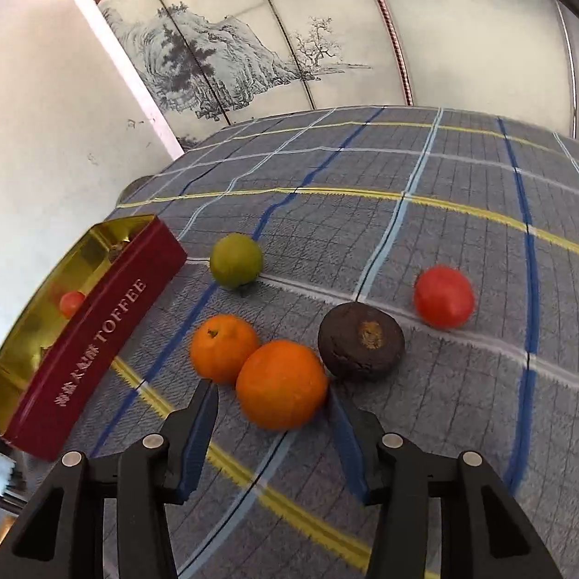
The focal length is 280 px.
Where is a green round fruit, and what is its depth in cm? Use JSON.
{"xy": [237, 259], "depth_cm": 17.3}
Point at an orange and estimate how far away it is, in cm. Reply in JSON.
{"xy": [283, 382], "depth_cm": 10.2}
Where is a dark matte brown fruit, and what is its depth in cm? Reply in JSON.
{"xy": [359, 340], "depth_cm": 11.2}
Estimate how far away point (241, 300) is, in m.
0.187
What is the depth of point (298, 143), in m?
0.346
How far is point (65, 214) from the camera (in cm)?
121.3
